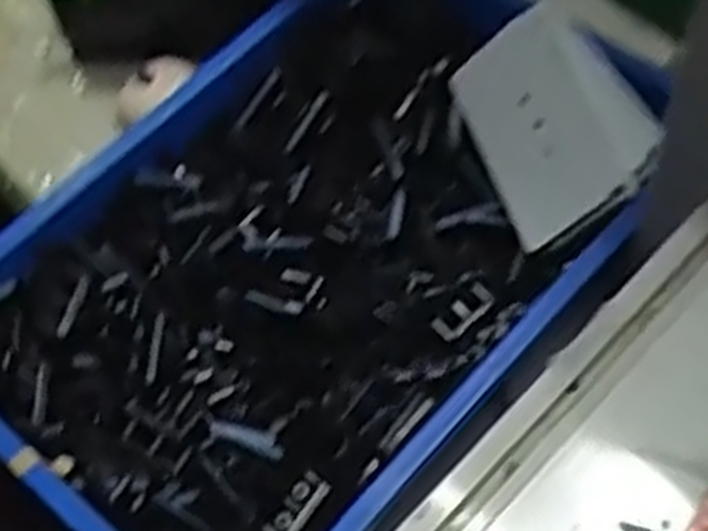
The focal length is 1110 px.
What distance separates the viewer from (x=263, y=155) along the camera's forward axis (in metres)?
0.723

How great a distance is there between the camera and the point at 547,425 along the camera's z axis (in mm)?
502

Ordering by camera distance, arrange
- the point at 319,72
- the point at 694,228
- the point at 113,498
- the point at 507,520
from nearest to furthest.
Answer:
the point at 507,520 → the point at 694,228 → the point at 113,498 → the point at 319,72

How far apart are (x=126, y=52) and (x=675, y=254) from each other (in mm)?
462

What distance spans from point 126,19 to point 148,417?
325mm

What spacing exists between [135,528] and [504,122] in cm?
32.8

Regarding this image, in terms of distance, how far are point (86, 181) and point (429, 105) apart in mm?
227

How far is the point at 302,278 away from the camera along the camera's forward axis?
68.2 centimetres

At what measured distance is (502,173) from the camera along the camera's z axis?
2.267ft

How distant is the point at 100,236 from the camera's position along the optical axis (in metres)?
0.673

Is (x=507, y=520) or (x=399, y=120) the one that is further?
(x=399, y=120)

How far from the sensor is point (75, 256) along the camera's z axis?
65.8 cm

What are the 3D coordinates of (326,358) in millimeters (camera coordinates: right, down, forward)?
(-16, 55, 652)

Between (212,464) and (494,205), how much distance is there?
0.773ft

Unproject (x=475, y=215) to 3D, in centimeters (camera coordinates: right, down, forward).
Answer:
(7.6, -3.1, 69.1)

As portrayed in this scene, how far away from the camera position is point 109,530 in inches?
23.52

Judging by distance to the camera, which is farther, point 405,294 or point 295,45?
point 295,45

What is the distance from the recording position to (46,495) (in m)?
0.580

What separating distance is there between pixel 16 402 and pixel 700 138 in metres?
0.393

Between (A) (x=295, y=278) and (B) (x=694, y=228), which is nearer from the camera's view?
(B) (x=694, y=228)

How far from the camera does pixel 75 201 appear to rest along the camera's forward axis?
0.693m

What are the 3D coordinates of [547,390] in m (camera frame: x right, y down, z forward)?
(0.089, 0.057, 0.509)

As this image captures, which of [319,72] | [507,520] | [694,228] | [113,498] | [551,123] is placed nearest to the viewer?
[507,520]
